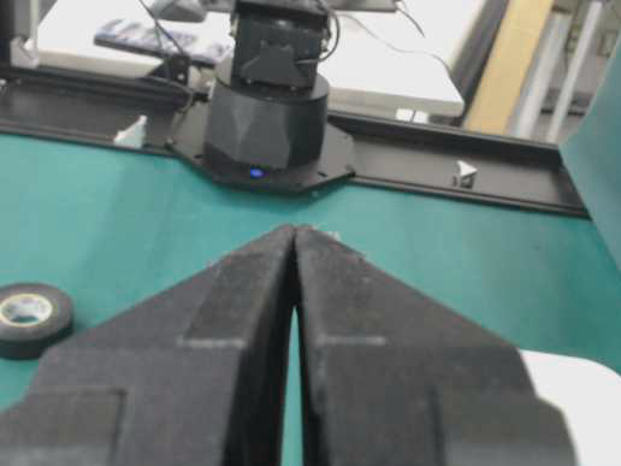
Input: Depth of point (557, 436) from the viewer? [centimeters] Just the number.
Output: 7.8
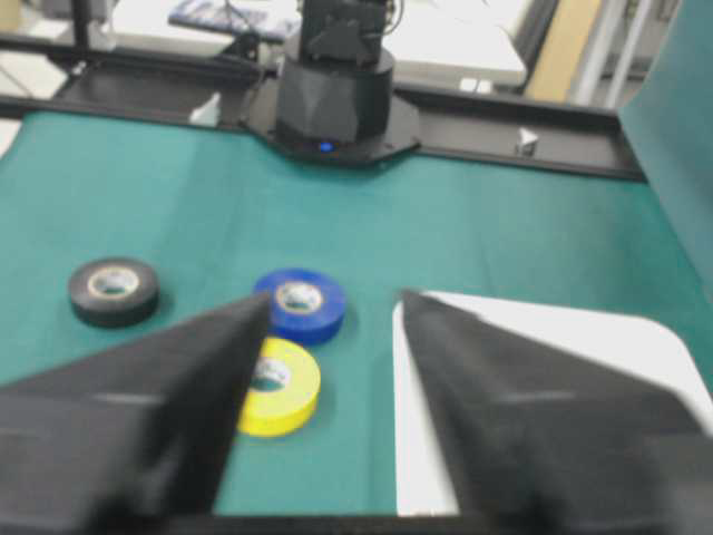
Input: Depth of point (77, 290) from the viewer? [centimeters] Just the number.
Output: 52.9
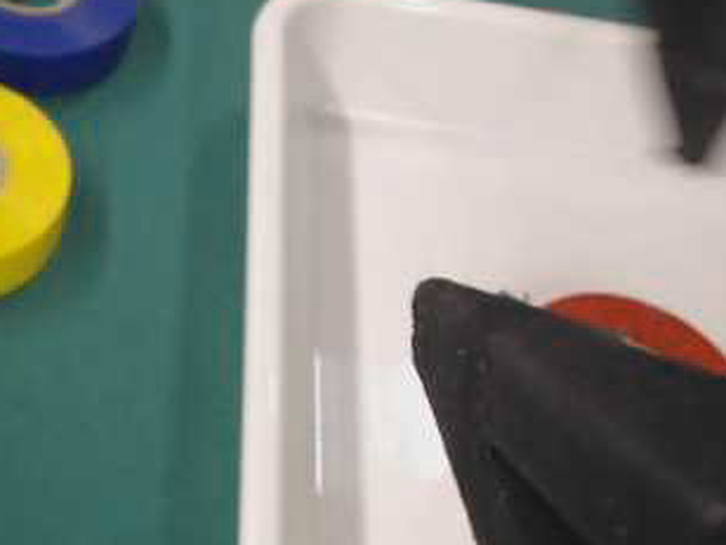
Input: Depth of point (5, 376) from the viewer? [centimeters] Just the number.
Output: 40.7
